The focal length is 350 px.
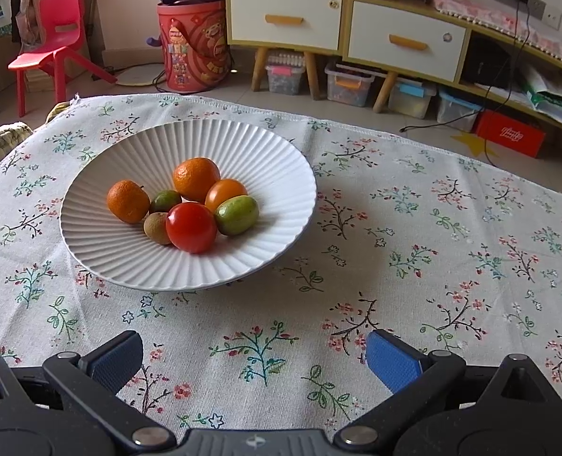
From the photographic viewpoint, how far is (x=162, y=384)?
0.649ft

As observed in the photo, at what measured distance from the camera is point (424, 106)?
1123mm

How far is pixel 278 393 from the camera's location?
0.199 meters

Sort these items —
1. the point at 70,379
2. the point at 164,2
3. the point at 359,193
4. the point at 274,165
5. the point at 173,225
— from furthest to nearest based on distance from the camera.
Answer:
the point at 164,2 > the point at 359,193 > the point at 274,165 > the point at 173,225 > the point at 70,379

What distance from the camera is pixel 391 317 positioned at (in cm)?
24.5

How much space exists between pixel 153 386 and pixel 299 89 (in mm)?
1203

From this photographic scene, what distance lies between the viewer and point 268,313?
23.8 cm

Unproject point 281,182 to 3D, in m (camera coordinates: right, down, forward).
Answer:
(0.000, -0.038, 0.296)

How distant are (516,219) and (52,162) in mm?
545

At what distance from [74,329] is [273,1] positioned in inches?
42.74

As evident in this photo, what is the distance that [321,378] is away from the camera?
0.208 m

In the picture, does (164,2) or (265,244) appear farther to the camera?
(164,2)

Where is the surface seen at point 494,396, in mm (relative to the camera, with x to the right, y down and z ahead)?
(49, 36, 62)

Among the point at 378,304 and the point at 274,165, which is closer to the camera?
the point at 378,304

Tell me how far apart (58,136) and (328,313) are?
15.30 inches

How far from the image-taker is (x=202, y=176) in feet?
0.926

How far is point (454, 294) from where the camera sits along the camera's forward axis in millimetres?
264
